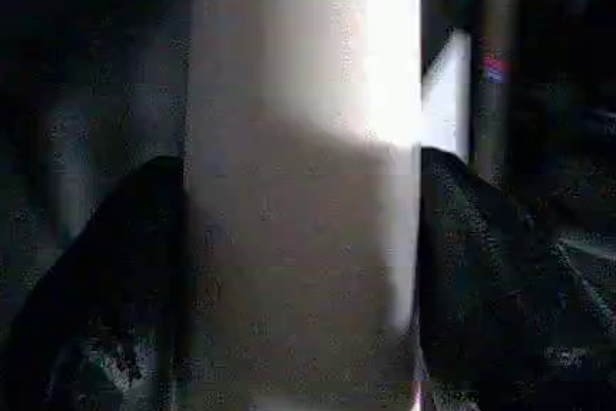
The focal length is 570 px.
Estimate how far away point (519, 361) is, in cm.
6.5
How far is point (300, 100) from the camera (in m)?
0.083
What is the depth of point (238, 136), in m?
0.086
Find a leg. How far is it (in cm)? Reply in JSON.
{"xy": [307, 70], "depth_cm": 8.3}
